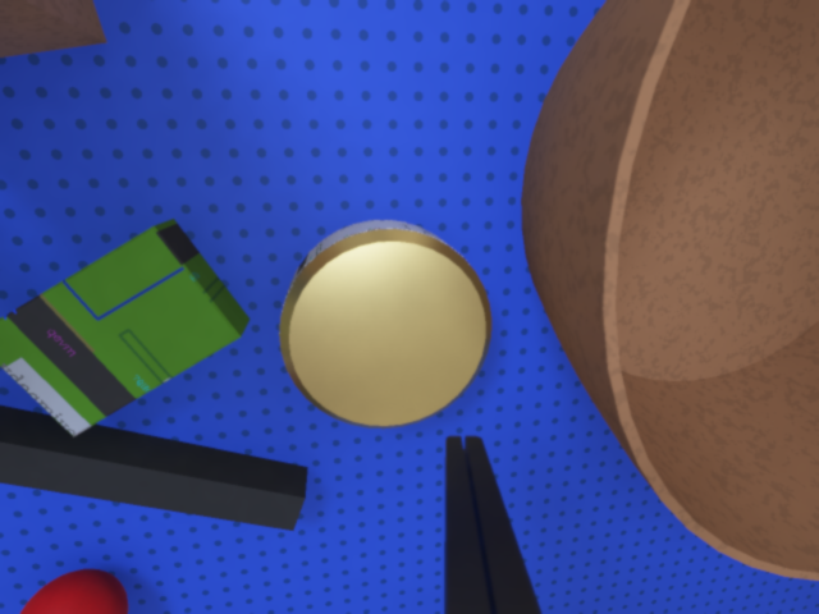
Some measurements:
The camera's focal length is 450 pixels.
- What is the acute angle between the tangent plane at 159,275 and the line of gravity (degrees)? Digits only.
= 90
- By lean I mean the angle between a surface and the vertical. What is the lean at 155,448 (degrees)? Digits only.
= 0
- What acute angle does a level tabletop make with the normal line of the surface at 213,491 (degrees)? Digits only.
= 90
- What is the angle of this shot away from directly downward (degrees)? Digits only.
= 20
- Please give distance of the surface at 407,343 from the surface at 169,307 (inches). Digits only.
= 4
